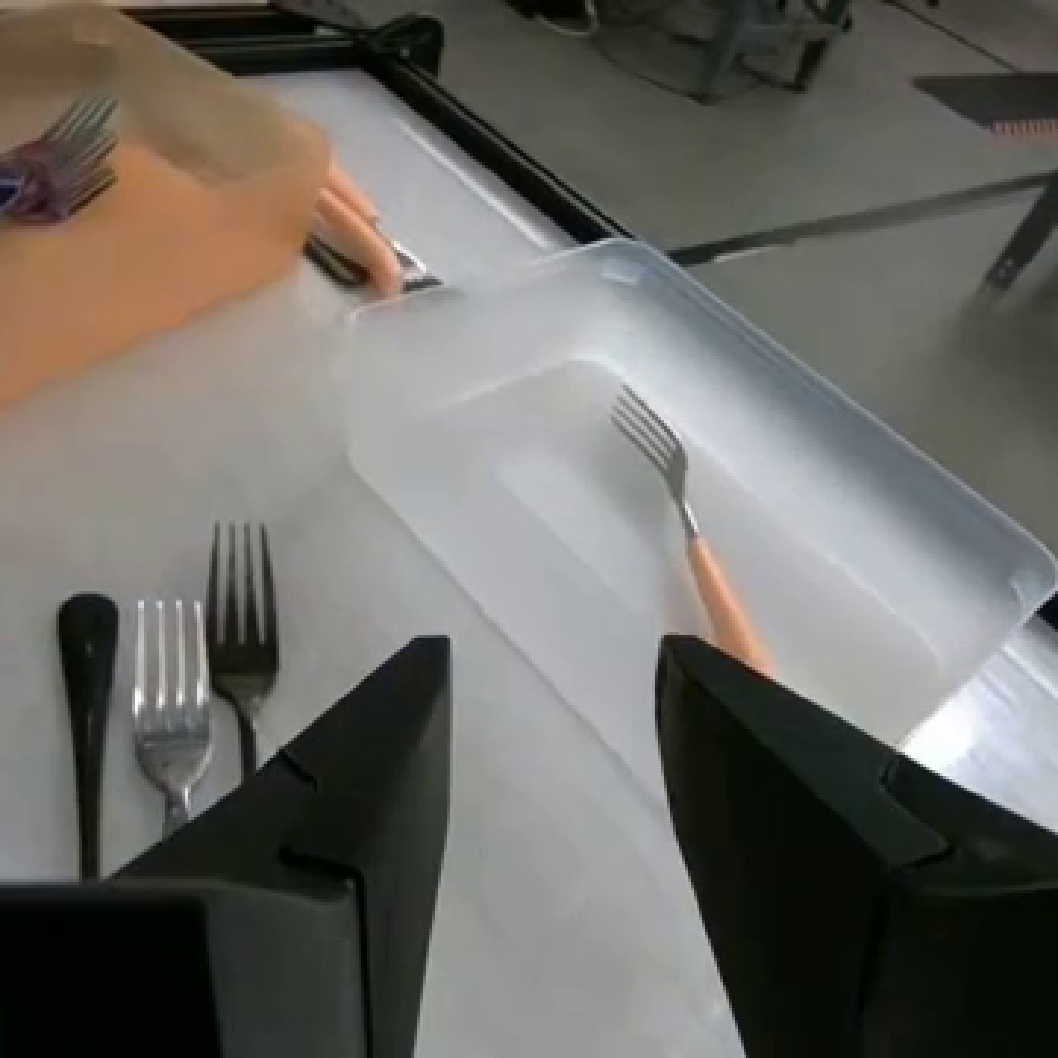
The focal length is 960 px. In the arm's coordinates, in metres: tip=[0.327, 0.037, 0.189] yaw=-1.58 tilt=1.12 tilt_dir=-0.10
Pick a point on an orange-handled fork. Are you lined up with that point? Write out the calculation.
Orange-handled fork: at (645, 427)
Going straight down, the gripper lands: below the picture
Gap right in the picture: about 0.107 m
Gap up in the picture: about 0.295 m
Picture right, in the arm's axes = (cos(yaw), sin(yaw)) = (cos(-1.58), sin(-1.58)) = (-0.009, -1.000)
Picture up, in the arm's axes = (-sin(yaw), cos(yaw)) = (1.000, -0.009)
Move = gap right * picture right + gap up * picture up = 0.107 * (-0.009, -1.000) + 0.295 * (1.000, -0.009) = (0.294, -0.110) m
New position = tip + move = (0.327, 0.037) + (0.294, -0.110) = (0.621, -0.073) m
Length of the move = sqrt(0.294^2 + (-0.110)^2) = 0.314 m
Lined up (within 0.02 m)? 0.314 >= 0.02, so no
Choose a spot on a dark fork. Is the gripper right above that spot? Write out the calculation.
Dark fork: at (239, 603)
Going straight down, the gripper lands: below the picture
Gap right in the picture: about -0.063 m
Gap up in the picture: about 0.154 m
Picture right, in the arm's axes = (cos(yaw), sin(yaw)) = (cos(-1.58), sin(-1.58)) = (-0.009, -1.000)
Picture up, in the arm's axes = (-sin(yaw), cos(yaw)) = (1.000, -0.009)
Move = gap right * picture right + gap up * picture up = -0.063 * (-0.009, -1.000) + 0.154 * (1.000, -0.009) = (0.155, 0.062) m
New position = tip + move = (0.327, 0.037) + (0.155, 0.062) = (0.482, 0.099) m
Length of the move = sqrt(0.155^2 + 0.062^2) = 0.167 m
Lined up (within 0.02 m)? 0.167 >= 0.02, so no
